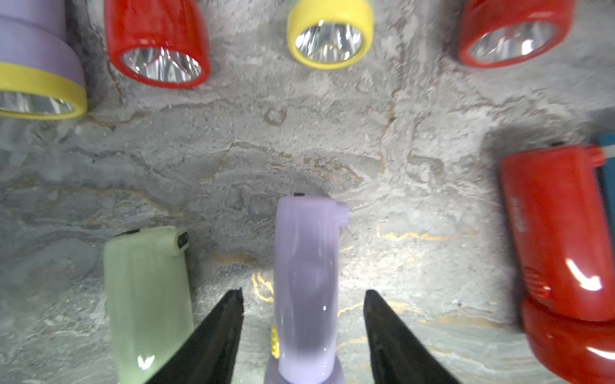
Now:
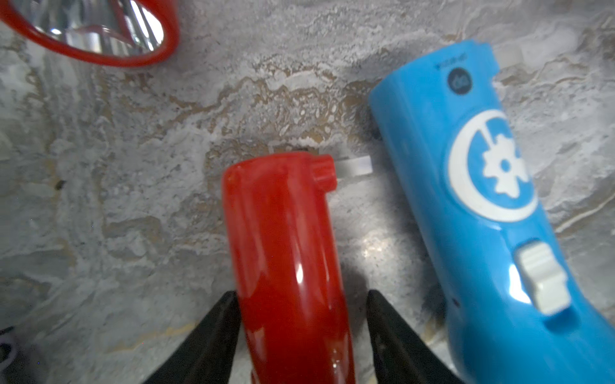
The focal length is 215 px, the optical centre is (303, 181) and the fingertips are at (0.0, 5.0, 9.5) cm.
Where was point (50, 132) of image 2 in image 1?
[398, 85]
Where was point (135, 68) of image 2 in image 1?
[464, 66]
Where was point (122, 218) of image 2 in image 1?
[421, 154]
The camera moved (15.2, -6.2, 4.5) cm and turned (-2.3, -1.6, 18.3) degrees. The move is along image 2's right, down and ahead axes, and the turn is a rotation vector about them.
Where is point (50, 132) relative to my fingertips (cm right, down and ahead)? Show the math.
In image 1: (398, 85)
Lens distortion: small
With the camera's turn undone = (398, 85) rotated by (2.3, 1.6, -18.3) degrees = (370, 46)
Parallax in x = 370 - 50 = 320 px
Pixels from centre = 370 - 303 = 67 px
Depth = (focal length * move right - pixels from centre * move ahead) / parallax = (215 * 15.2 - 67 * 4.5) / 320 = (3268 - 301.5) / 320 = 2966.5 / 320 = 9.3 cm
Right of the camera = (x - centre x) * depth / focal length = (50 - 303) * 9.3 / 215 = -10.9 cm
Down from the camera = (y - centre y) * depth / focal length = (132 - 181) * 9.3 / 215 = -2.1 cm
Offset = (right, down, depth) - fingertips = (-10.9, -2.1, 9.3) - (0.0, 5.0, 9.5) = (-10.9, -7.1, -0.2) cm
If I closed now, would that point be between the fingertips? no
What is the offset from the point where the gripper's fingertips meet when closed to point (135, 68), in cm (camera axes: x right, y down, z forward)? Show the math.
In image 1: (464, 66)
Lens distortion: small
With the camera's turn undone = (464, 66) rotated by (2.3, 1.6, -18.3) degrees = (430, 4)
Parallax in x = 430 - 135 = 295 px
Pixels from centre = 430 - 303 = 127 px
Depth = (focal length * move right - pixels from centre * move ahead) / parallax = (215 * 15.2 - 127 * 4.5) / 295 = (3268 - 571.5) / 295 = 2696.5 / 295 = 9.1 cm
Right of the camera: about -7.1 cm
Down from the camera: about -4.5 cm
Offset = (right, down, depth) - fingertips = (-7.1, -4.5, 9.1) - (0.0, 5.0, 9.5) = (-7.1, -9.5, -0.4) cm
If I closed now, would that point be between the fingertips? no
